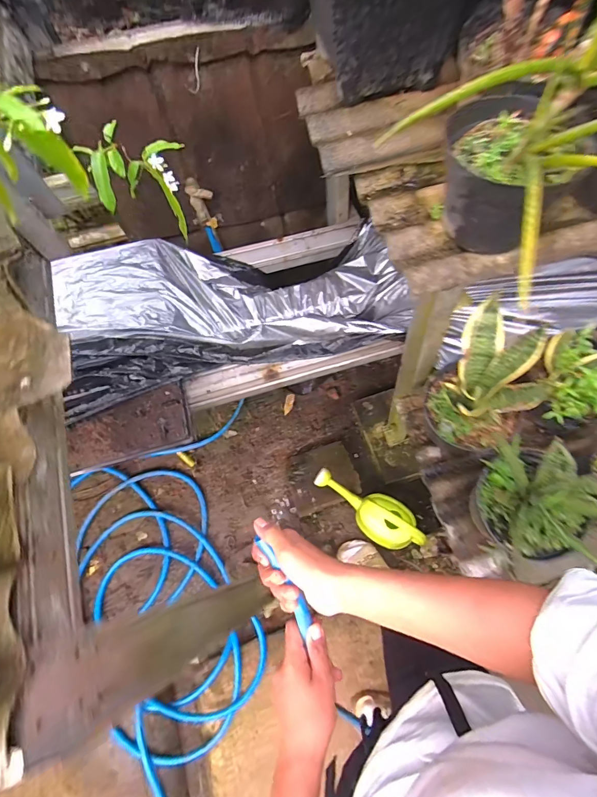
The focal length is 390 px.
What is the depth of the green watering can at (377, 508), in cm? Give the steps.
Edges: (323, 468), (404, 549)
Actual size: about 37.5 cm
Size in the image = sqrt((404 - 323)^2 + (549 - 468)^2) = 115 px
Distance from the camera = focal length * actual size / size in the image = 390 * 37.5 / 115 = 127.2 cm
